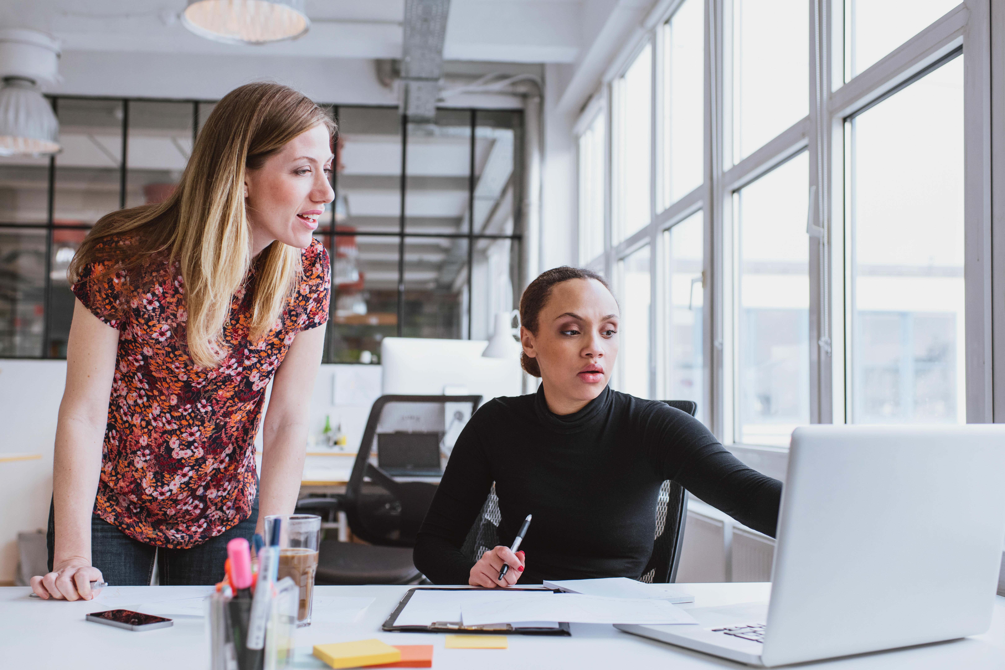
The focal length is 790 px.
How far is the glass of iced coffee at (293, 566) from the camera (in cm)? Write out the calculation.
Opposite edges: (299, 514), (299, 627)
Real size ≈ 13.3 cm
Apparent size = 627 - 514 = 113 px
Depth = focal length · real size / apparent size = 790 · 13.3 / 113 = 93.0 cm
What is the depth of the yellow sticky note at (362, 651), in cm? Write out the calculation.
Opposite edges: (317, 657), (398, 649)
Real size ≈ 8.5 cm
Apparent size = √((398 - 317)² + (657 - 649)²) = 81 px
Depth = focal length · real size / apparent size = 790 · 8.5 / 81 = 82.9 cm
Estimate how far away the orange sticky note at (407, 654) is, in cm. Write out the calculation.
Opposite edges: (366, 665), (431, 665)
Real size ≈ 6.9 cm
Apparent size = 431 - 366 = 65 px
Depth = focal length · real size / apparent size = 790 · 6.9 / 65 = 83.9 cm
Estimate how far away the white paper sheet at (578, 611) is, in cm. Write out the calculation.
Opposite edges: (461, 611), (683, 610)
Real size ≈ 27.8 cm
Apparent size = √((683 - 461)² + (611 - 610)²) = 222 px
Depth = focal length · real size / apparent size = 790 · 27.8 / 222 = 98.9 cm
